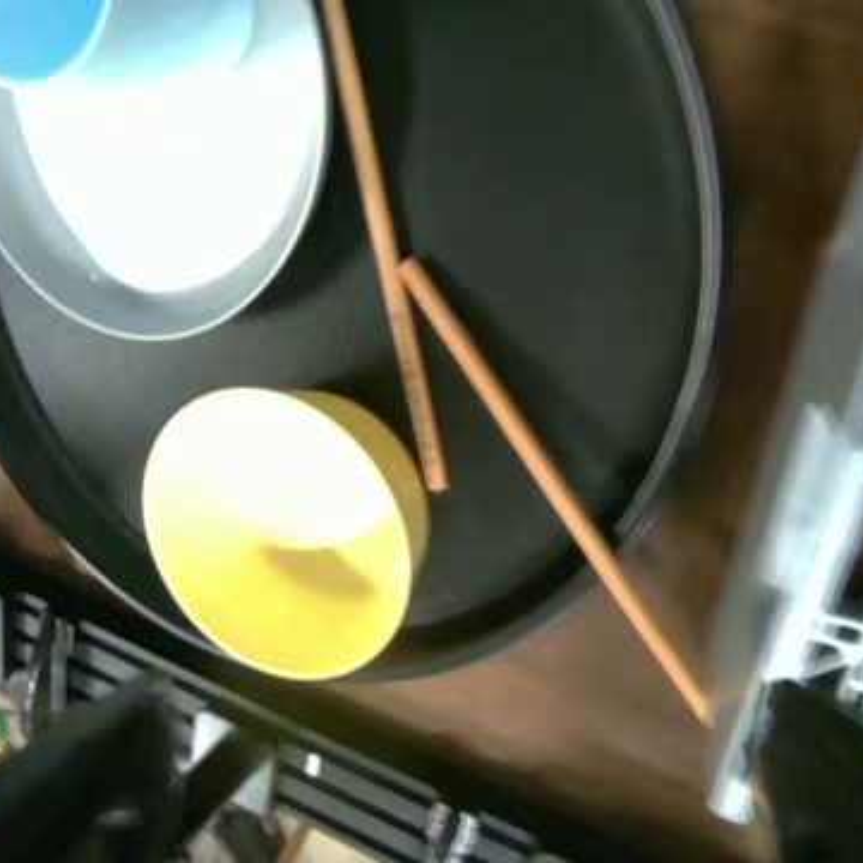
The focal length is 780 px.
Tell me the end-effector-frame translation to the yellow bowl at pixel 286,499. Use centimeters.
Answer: left: 8.1, down: 10.3, forward: 23.3
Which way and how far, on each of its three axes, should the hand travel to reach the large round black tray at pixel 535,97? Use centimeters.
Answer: right: 2.3, up: 6.4, forward: 21.9
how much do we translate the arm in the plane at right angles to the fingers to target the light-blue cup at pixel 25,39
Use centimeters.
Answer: left: 13.3, up: 8.2
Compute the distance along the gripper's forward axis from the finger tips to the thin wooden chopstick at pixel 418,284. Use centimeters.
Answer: 21.9
